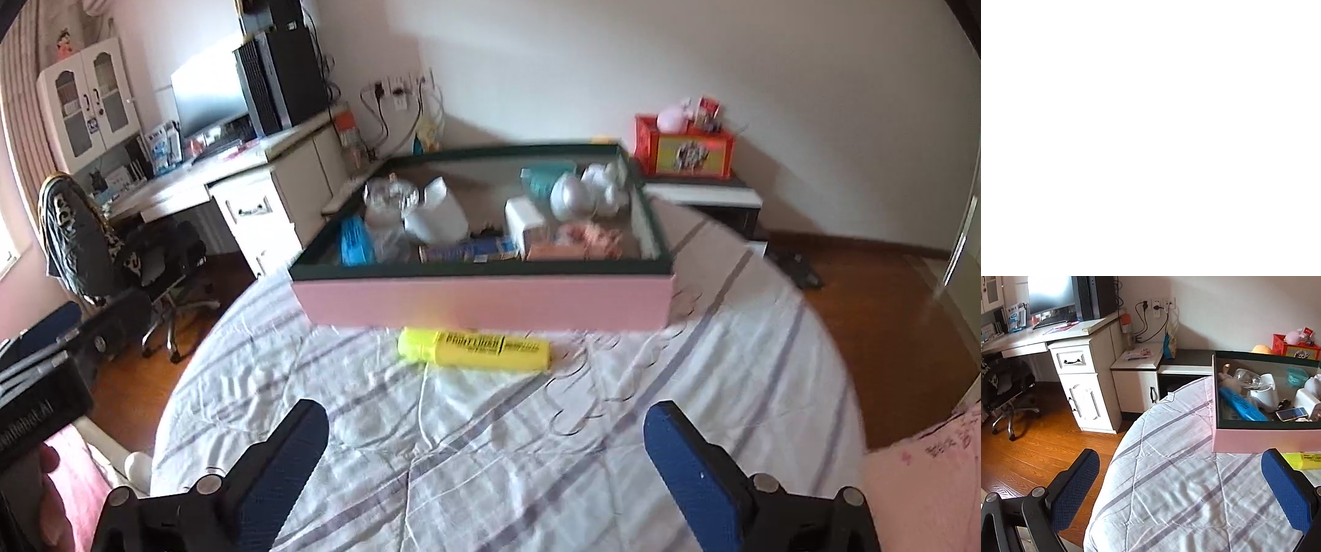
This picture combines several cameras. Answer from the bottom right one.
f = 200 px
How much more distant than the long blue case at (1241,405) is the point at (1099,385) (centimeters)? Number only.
81.3
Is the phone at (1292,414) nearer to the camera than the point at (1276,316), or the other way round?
phone at (1292,414)
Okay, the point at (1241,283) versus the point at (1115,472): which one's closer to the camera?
point at (1115,472)
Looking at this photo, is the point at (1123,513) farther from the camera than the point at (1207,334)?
no
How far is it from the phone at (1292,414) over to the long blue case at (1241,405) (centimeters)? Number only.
9.6
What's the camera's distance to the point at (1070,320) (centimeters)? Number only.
107.9
